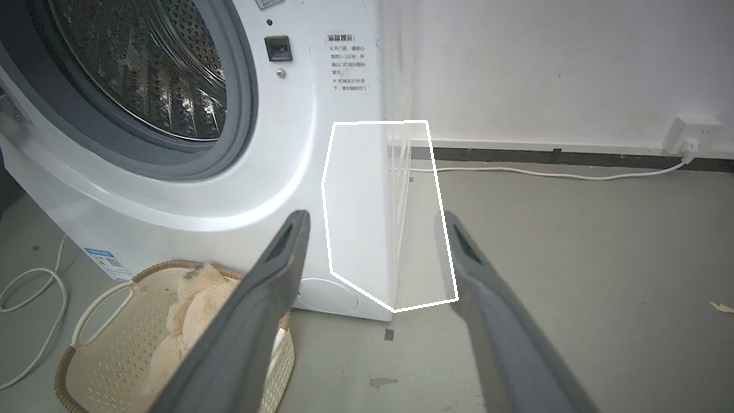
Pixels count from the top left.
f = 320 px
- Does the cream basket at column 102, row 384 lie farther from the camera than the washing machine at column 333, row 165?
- Yes
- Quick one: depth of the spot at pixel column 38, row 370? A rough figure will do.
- ~565 mm
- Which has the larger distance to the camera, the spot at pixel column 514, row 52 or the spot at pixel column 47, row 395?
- The spot at pixel column 514, row 52
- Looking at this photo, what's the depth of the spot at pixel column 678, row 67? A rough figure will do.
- ~668 mm
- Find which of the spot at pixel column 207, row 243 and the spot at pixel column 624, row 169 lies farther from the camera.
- The spot at pixel column 624, row 169
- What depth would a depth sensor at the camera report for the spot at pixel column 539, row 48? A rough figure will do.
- ~696 mm
